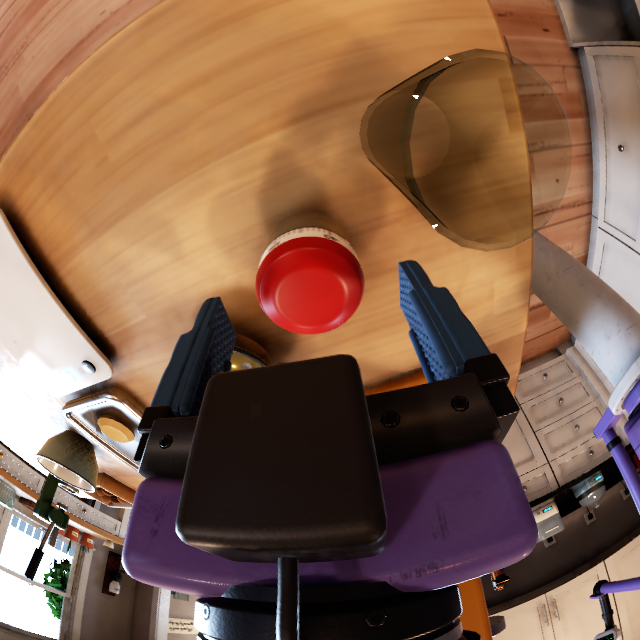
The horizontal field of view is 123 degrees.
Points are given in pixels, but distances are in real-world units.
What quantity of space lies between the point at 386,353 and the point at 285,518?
0.814 ft

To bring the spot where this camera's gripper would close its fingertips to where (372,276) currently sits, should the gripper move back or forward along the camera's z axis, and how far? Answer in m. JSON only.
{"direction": "forward", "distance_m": 0.064}

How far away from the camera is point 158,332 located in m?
0.244

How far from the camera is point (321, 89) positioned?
14.1cm

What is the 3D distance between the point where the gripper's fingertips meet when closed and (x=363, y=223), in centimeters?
7.6

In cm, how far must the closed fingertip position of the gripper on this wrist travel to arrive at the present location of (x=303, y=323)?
1.7

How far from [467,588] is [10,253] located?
0.459 m

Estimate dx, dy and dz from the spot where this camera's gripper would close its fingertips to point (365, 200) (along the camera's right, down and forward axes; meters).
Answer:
(0.035, -0.069, 0.028)

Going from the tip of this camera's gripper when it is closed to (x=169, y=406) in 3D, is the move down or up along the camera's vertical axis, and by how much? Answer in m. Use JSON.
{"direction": "down", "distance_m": 0.042}

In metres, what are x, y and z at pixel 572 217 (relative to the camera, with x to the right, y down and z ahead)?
(1.280, -0.520, 1.059)

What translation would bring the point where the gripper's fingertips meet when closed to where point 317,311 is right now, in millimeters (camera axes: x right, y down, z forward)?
(3, 6, 5)

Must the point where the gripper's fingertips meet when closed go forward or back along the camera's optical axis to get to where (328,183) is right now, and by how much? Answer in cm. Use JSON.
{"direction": "forward", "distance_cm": 2.1}

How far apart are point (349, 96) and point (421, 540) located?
0.667ft

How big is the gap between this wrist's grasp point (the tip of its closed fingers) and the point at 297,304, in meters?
0.008

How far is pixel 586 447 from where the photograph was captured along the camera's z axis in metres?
1.031

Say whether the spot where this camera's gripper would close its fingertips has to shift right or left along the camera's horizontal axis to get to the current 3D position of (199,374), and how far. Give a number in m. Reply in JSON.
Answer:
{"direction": "left", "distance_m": 0.043}

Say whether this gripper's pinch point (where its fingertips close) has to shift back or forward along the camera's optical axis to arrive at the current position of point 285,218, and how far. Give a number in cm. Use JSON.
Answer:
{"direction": "forward", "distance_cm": 2.9}

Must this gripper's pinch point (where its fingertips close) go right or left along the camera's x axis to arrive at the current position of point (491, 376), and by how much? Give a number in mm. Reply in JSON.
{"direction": "right", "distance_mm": 56}

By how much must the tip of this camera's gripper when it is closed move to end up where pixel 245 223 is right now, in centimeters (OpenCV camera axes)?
(-4.7, -5.5, 3.4)

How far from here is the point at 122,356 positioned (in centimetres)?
26.1
